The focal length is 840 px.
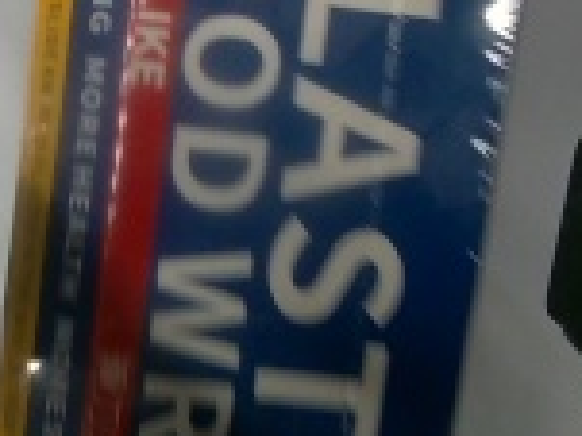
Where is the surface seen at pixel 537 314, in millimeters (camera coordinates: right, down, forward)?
(42, 16, 153)

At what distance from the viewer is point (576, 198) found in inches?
3.89

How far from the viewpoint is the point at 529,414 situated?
0.512ft

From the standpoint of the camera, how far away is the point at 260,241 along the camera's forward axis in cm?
9.4

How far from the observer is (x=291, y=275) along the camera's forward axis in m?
0.095

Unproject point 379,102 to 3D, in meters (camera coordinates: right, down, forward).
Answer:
(0.009, -0.013, 0.093)

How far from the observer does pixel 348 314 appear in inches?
3.77

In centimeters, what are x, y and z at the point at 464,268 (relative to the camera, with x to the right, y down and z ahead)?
(1.9, 0.5, 9.6)

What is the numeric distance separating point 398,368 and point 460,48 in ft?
0.118

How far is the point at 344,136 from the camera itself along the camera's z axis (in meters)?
0.093

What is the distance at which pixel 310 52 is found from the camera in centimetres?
9.2

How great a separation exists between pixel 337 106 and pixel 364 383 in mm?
31

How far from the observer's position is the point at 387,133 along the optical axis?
0.093 metres

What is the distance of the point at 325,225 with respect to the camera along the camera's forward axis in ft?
0.310
